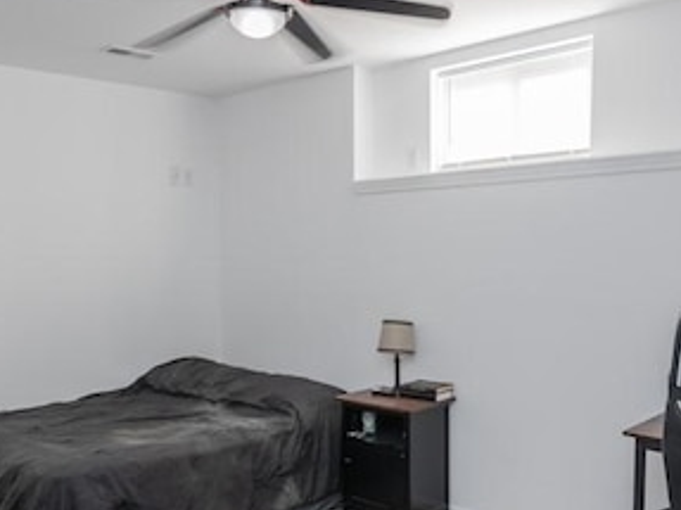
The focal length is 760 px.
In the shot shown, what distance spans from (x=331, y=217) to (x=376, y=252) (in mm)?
415

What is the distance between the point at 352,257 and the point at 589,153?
1476 millimetres

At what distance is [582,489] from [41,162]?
3467 millimetres

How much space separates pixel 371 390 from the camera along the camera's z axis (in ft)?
14.2

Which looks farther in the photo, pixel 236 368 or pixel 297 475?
pixel 236 368

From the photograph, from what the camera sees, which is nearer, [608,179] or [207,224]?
[608,179]

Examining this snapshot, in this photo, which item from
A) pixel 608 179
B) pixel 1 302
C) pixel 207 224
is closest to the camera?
pixel 608 179

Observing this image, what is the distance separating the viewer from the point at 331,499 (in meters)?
4.11

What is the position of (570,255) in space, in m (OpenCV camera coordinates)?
(1.06, 0.01, 3.65)

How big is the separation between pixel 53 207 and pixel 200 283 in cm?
120

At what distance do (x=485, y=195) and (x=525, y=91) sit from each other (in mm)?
593

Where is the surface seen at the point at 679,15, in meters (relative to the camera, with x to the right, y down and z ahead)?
(1.43, -1.01, 3.40)

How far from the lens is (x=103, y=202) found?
4820mm

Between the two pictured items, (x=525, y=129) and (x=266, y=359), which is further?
(x=266, y=359)

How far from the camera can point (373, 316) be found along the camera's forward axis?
446 centimetres

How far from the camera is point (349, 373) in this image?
4585 mm

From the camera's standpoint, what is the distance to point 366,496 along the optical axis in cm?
396

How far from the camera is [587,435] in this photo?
3588 millimetres

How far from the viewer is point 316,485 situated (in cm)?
399

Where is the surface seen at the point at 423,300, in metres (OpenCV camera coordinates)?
(0.45, 0.25, 4.22)

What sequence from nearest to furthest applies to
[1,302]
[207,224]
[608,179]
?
[608,179], [1,302], [207,224]

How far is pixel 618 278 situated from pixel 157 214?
2.97 meters

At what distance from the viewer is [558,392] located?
3683mm
